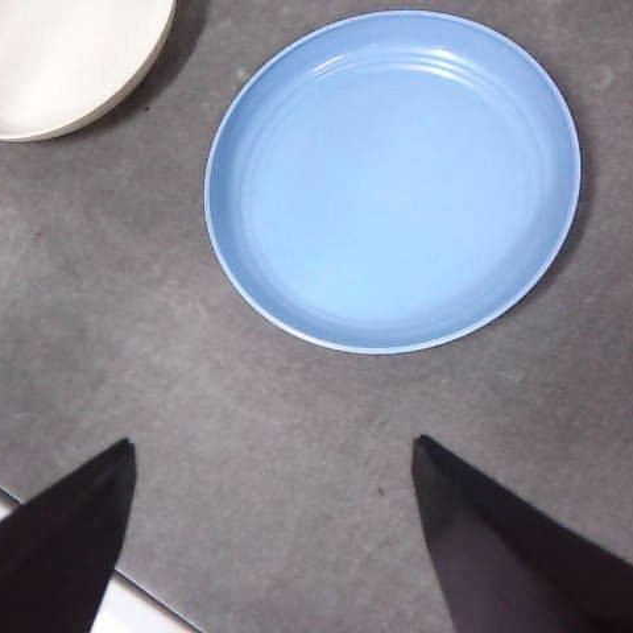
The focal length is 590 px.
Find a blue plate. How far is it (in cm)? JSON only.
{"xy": [392, 187], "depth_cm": 34.2}
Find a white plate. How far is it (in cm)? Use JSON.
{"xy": [12, 69], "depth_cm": 42.5}
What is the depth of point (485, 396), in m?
0.31
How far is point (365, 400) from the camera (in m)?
0.32
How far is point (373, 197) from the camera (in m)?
0.34
